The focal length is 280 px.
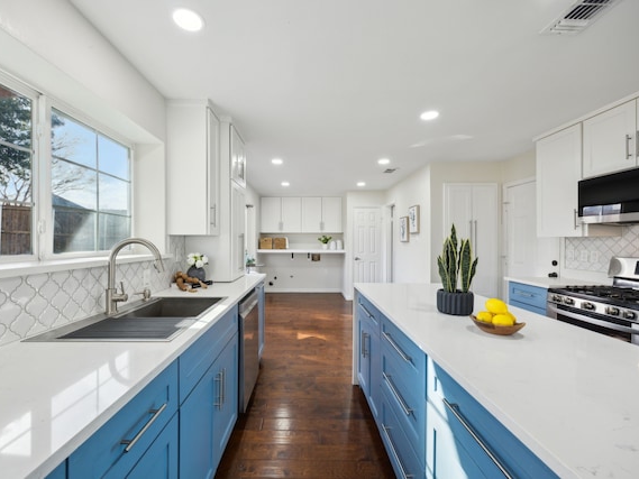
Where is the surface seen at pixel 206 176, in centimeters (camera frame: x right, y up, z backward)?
(-88, 49, -216)

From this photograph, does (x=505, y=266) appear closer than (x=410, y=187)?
Yes

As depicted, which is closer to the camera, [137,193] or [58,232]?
[58,232]

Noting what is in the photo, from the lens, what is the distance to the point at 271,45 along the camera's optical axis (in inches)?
61.9

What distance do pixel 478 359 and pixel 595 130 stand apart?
109 inches

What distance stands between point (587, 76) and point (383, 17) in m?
1.59

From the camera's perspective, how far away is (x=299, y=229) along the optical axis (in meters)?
6.59

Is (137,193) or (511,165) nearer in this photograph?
(137,193)

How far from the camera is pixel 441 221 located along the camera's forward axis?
398cm

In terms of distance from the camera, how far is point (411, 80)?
196 centimetres

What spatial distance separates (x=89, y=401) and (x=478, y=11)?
2101 mm

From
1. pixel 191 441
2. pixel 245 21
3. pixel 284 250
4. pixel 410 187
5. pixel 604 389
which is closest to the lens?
pixel 604 389

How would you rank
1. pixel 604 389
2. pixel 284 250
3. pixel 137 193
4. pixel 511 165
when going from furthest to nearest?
1. pixel 284 250
2. pixel 511 165
3. pixel 137 193
4. pixel 604 389

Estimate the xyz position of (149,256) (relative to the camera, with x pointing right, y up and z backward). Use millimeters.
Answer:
(-1151, -114, -1872)

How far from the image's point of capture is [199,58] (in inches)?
65.7

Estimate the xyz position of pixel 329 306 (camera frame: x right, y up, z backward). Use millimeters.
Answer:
(172, -1262, -5341)

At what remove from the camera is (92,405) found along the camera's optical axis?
637 millimetres

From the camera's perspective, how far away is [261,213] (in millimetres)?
6550

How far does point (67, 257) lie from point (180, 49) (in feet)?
4.26

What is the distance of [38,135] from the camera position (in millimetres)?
1287

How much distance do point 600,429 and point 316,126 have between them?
8.61 ft

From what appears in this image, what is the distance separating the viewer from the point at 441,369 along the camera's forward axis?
989mm

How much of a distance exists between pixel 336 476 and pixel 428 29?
94.5 inches
